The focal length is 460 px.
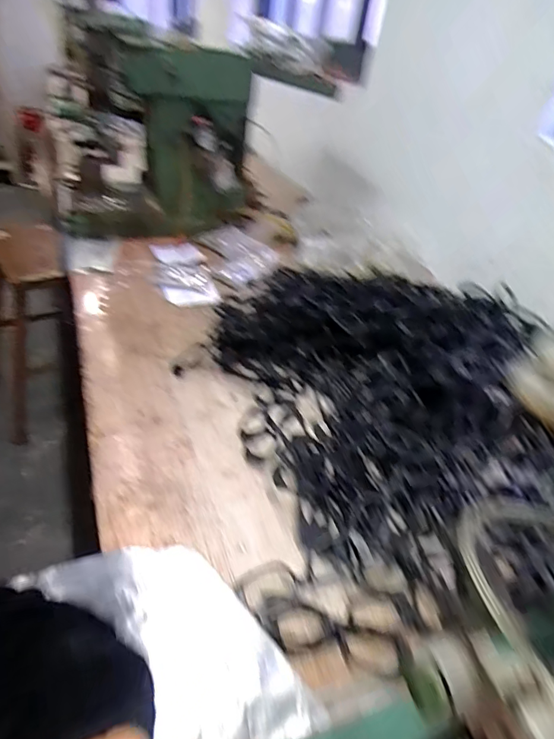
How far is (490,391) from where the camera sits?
617mm

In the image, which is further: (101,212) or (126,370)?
(101,212)

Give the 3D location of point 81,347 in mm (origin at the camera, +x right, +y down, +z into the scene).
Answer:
(-339, -39, 794)

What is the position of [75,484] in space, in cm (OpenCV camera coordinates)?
(-71.2, 40.6, 162.1)

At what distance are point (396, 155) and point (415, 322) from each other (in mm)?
990

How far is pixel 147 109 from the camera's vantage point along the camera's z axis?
3.353ft

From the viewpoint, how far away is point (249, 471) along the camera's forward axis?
61.9cm

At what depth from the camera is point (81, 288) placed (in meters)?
0.954

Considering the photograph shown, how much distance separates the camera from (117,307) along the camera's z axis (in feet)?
3.012

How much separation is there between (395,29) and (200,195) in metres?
0.690

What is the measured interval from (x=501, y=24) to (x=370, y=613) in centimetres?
132.5

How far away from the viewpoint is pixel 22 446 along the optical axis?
1.650 meters

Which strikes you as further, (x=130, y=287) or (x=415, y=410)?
(x=130, y=287)

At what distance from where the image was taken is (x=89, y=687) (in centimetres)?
27.8

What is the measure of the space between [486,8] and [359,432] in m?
1.121

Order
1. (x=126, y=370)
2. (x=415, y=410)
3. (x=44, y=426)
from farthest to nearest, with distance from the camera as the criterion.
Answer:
(x=44, y=426), (x=126, y=370), (x=415, y=410)

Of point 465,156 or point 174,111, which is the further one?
point 465,156

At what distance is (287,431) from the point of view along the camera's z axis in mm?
682

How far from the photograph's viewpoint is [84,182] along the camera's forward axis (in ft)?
4.082

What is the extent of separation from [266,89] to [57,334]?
1.215 meters

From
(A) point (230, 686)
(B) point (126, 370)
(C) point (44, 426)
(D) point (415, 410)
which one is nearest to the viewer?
(A) point (230, 686)

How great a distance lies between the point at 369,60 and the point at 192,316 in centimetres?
92.5

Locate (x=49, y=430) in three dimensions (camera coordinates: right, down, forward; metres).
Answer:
(-0.959, 0.256, 1.930)
